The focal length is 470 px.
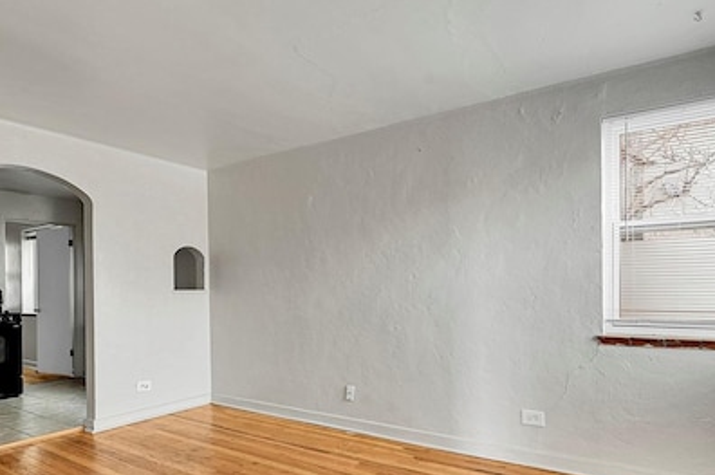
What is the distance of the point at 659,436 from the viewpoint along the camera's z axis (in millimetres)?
2542

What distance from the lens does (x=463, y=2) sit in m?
2.29

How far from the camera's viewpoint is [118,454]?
3395 millimetres

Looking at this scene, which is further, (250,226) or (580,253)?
(250,226)

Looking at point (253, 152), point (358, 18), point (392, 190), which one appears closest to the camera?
point (358, 18)

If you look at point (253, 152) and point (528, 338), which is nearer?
point (528, 338)

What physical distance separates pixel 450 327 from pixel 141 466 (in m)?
2.36

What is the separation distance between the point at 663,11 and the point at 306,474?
323 cm

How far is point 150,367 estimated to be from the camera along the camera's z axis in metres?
4.46

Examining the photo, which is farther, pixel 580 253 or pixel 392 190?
pixel 392 190

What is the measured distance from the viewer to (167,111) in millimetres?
3553

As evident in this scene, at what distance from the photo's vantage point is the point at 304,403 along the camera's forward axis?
13.7ft

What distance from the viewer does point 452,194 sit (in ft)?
11.5

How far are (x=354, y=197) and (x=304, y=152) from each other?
0.74 metres

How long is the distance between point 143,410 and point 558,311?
3733 millimetres

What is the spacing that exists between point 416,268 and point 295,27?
186cm

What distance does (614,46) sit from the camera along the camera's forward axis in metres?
2.63

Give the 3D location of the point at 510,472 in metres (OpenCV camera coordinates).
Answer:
(1.00, 1.53, 2.87)

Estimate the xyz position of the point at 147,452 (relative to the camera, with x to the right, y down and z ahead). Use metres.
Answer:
(-1.56, 1.61, 3.41)

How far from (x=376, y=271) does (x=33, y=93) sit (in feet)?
8.56

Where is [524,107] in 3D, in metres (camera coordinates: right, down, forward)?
(1.13, -0.85, 3.24)

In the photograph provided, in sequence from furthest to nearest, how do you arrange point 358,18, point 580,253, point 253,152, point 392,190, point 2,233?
1. point 2,233
2. point 253,152
3. point 392,190
4. point 580,253
5. point 358,18

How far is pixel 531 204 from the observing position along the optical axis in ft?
10.3
